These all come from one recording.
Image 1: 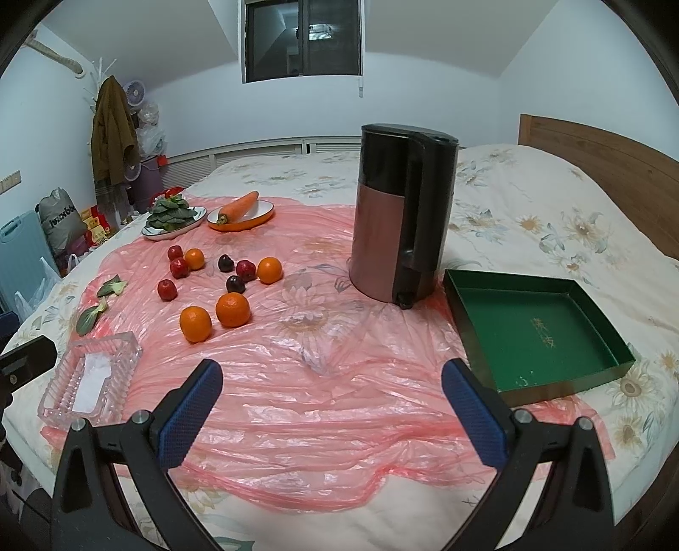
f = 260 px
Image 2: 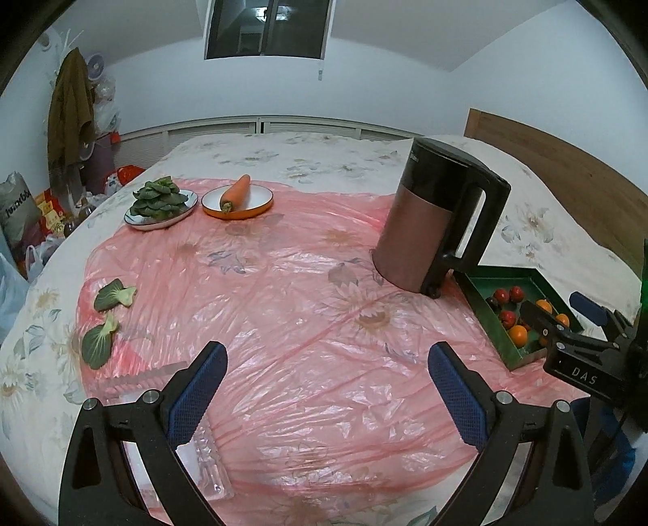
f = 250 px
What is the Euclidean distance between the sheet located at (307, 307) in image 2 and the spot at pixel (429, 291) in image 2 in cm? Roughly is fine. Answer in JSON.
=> {"answer_cm": 21}
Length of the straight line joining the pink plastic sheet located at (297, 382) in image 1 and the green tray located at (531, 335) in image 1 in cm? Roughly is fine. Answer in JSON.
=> {"answer_cm": 31}
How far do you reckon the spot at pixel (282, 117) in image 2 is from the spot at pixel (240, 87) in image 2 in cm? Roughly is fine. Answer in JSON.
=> {"answer_cm": 44}
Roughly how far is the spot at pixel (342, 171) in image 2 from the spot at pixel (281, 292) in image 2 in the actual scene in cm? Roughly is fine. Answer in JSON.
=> {"answer_cm": 63}
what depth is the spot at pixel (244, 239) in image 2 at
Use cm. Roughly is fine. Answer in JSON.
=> {"answer_cm": 43}
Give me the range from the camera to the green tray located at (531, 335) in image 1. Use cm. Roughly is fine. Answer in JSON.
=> {"answer_cm": 28}
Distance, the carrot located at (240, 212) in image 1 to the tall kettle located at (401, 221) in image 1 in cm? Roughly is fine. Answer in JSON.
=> {"answer_cm": 42}
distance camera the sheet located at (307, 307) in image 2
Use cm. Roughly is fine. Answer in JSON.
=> {"answer_cm": 33}
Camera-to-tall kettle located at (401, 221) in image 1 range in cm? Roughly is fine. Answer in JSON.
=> {"answer_cm": 30}
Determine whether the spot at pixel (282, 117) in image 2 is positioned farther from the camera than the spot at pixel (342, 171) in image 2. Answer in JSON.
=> {"answer": true}
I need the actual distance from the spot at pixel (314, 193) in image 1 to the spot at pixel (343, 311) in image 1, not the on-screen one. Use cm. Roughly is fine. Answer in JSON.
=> {"answer_cm": 52}
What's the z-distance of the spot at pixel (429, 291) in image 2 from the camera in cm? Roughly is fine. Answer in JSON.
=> {"answer_cm": 39}
